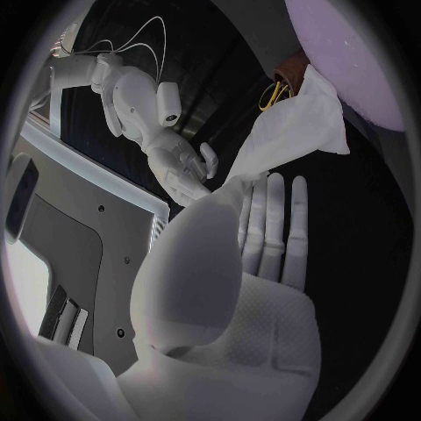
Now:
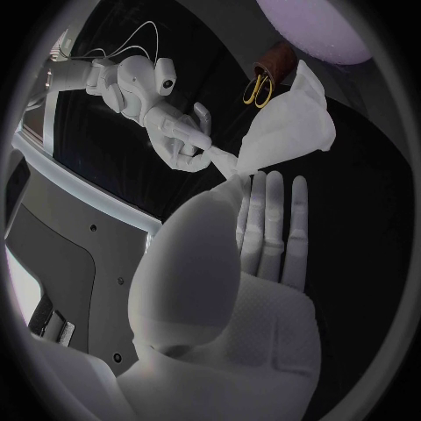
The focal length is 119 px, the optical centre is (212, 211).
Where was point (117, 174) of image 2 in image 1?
[125, 156]
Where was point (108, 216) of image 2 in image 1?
[116, 197]
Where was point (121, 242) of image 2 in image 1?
[128, 223]
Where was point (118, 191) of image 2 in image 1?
[126, 173]
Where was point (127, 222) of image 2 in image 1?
[135, 203]
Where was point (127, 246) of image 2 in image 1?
[134, 226]
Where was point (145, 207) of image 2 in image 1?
[152, 189]
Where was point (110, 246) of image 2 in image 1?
[117, 226]
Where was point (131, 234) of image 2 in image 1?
[138, 215]
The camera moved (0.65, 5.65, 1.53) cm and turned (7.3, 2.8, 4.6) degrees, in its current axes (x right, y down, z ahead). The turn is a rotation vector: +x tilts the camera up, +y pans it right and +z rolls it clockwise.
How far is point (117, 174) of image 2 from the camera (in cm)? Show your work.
In image 1: (125, 156)
Lens distortion: too large to triangulate
Estimated depth: about 104.0 cm
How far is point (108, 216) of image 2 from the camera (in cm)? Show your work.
In image 1: (116, 197)
Lens distortion: too large to triangulate
Estimated depth: about 103.8 cm
